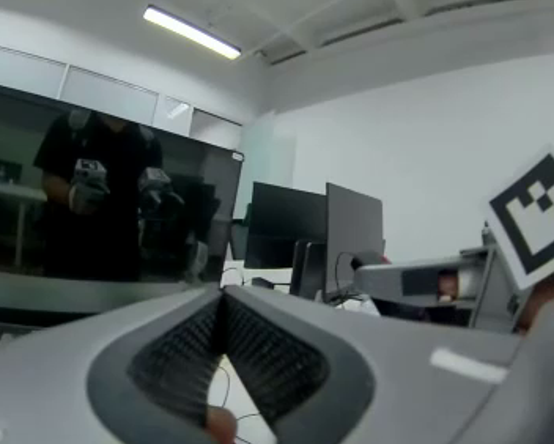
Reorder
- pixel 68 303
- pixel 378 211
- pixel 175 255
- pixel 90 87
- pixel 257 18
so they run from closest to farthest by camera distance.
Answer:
1. pixel 68 303
2. pixel 175 255
3. pixel 378 211
4. pixel 90 87
5. pixel 257 18

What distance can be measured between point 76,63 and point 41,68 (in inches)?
16.02

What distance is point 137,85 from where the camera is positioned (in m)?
2.197

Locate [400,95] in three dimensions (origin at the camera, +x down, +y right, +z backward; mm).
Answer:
(-1282, 1402, -2293)

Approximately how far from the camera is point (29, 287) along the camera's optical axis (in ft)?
0.729

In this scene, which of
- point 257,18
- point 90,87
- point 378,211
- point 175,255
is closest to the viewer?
point 175,255

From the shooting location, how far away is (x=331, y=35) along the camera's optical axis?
8.974 feet

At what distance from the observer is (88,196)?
265mm

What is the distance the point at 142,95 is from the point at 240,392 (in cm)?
304.4

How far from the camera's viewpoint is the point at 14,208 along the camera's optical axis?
193 millimetres

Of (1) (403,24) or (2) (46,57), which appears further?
(1) (403,24)

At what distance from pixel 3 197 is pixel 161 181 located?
0.236 meters

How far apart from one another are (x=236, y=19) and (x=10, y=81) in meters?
2.954

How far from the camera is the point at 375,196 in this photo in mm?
2488

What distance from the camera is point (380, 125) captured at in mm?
2455

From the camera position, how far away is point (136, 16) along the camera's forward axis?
189.6 centimetres

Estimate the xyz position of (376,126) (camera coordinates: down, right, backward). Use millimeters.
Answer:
(-993, 1137, -2473)

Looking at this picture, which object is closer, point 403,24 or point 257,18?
point 403,24

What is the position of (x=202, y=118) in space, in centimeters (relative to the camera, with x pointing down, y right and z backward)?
(-146.8, -103.1, -302.6)

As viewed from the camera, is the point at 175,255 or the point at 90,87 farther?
the point at 90,87

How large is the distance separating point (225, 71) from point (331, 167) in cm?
213.5

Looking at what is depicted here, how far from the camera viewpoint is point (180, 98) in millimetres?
2640

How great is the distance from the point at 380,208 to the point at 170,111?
268.4 centimetres
